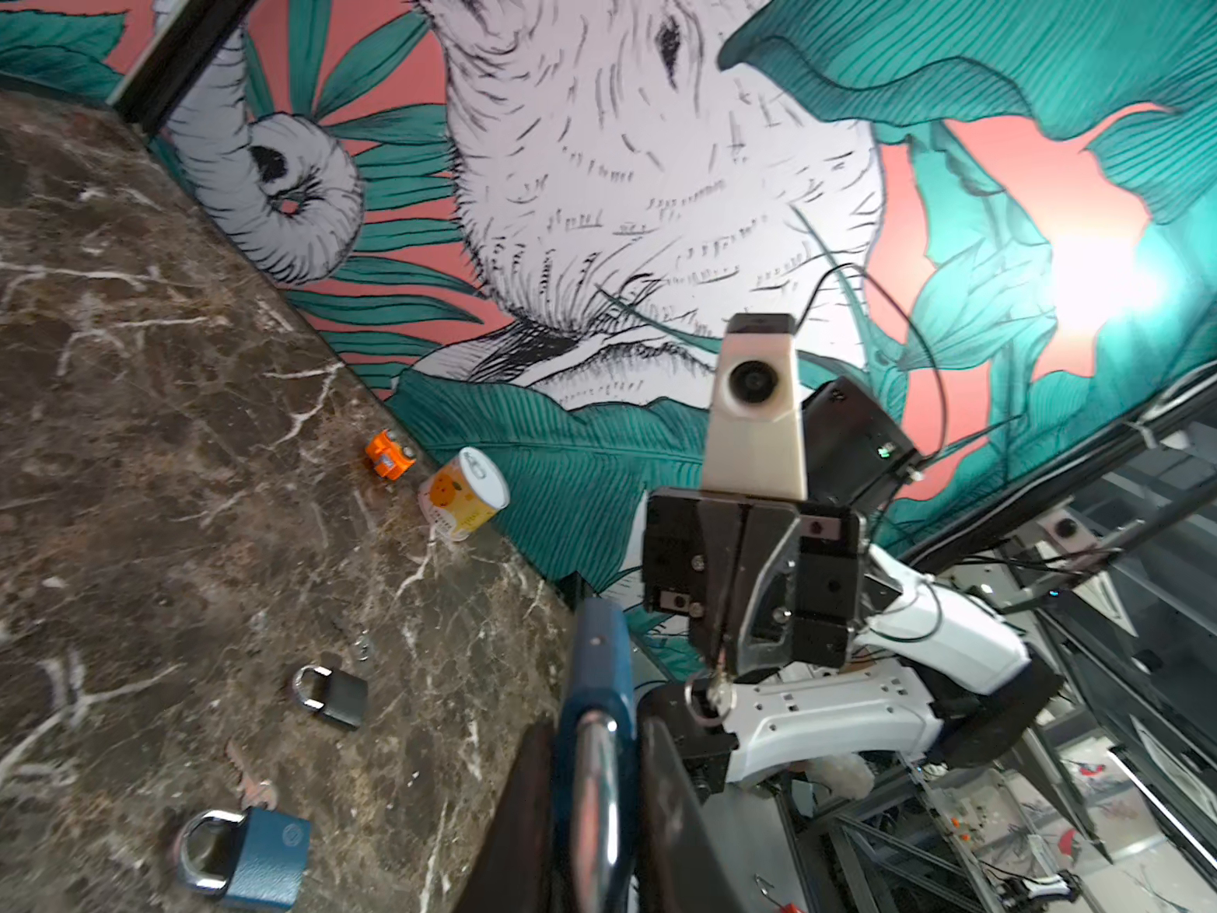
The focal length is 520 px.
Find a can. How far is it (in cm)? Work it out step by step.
Position in the image: (466, 491)
Endpoints: (440, 469), (487, 519)
Size in the image = √((487 − 440)² + (519 − 469)²) = 69 px
True size ≈ 7.0 cm
Depth = focal length × true size / size in the image = 520 × 7.0 / 69 = 52.8 cm
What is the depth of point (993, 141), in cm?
56.9
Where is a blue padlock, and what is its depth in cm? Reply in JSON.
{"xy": [259, 883], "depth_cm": 25.2}
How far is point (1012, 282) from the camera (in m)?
0.624
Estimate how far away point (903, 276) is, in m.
0.622
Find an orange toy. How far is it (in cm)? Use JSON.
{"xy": [388, 455], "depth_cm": 52.3}
